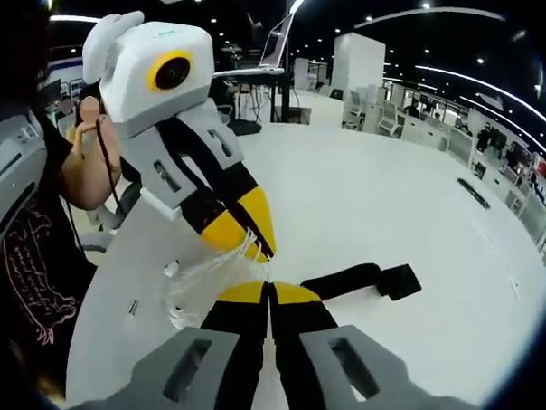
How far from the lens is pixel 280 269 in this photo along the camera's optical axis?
163 millimetres

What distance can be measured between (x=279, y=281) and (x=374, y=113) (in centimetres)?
382.0

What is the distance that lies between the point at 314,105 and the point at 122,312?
7.170 ft

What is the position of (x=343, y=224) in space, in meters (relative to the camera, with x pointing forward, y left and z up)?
(0.217, -0.083, -0.023)

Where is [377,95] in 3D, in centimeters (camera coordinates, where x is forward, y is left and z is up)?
(290.8, -208.0, 213.8)

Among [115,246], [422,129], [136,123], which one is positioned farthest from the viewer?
[422,129]

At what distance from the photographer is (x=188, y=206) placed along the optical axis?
0.116 metres

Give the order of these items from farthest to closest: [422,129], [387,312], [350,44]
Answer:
[350,44] → [422,129] → [387,312]

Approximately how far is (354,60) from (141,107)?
476.0cm

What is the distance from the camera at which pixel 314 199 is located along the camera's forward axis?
252 mm

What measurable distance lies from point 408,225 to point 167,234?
0.994 ft

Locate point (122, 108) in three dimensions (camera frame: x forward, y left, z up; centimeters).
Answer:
(7.2, 8.4, 5.4)

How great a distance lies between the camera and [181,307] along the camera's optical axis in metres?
0.119

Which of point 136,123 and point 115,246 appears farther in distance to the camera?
point 115,246

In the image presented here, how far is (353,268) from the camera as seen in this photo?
0.443 ft

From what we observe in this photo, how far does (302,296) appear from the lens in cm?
9.1

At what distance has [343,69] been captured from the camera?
11.254 feet

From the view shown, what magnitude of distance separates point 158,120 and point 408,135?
3152 millimetres

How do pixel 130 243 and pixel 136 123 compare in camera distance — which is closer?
pixel 136 123

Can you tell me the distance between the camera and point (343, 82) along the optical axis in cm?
360.7

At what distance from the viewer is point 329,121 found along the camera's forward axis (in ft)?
6.388

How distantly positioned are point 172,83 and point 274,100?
1.708 m

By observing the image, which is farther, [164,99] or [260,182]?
[260,182]
